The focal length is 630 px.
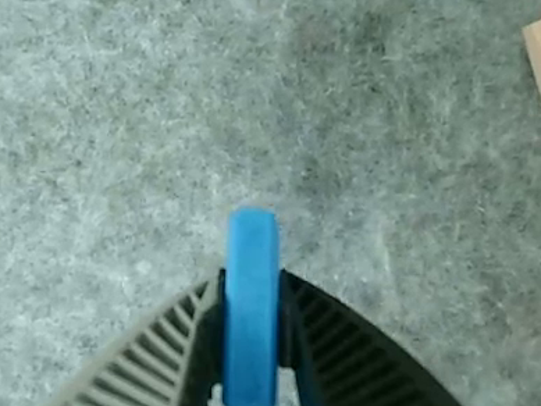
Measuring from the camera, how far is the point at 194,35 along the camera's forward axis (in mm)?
156

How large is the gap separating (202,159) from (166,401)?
0.257 ft

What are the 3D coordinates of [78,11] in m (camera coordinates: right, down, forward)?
(-0.047, -0.047, 0.157)

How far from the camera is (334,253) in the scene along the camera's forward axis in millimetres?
162

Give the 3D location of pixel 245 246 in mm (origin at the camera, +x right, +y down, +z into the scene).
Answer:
(-5, 8, 120)

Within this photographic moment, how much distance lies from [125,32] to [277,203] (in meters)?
0.056

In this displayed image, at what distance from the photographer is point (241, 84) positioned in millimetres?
157

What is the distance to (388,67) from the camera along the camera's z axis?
0.155 m

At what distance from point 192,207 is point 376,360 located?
0.246 ft

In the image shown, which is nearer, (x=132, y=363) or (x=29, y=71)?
(x=132, y=363)

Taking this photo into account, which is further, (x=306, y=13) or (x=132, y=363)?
(x=306, y=13)

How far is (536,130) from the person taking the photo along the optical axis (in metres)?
0.155

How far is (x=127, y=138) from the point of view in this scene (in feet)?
0.526

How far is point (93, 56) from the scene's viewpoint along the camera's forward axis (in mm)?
158

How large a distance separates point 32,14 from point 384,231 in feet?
0.335

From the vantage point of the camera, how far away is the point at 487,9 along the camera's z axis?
152 millimetres

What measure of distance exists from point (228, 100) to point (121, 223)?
1.64 inches

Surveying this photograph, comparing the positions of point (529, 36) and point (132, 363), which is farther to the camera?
point (529, 36)

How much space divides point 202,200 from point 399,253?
0.171 feet

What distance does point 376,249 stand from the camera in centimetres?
16.1

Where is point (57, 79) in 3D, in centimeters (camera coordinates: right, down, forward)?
(-5.3, -3.1, 15.9)
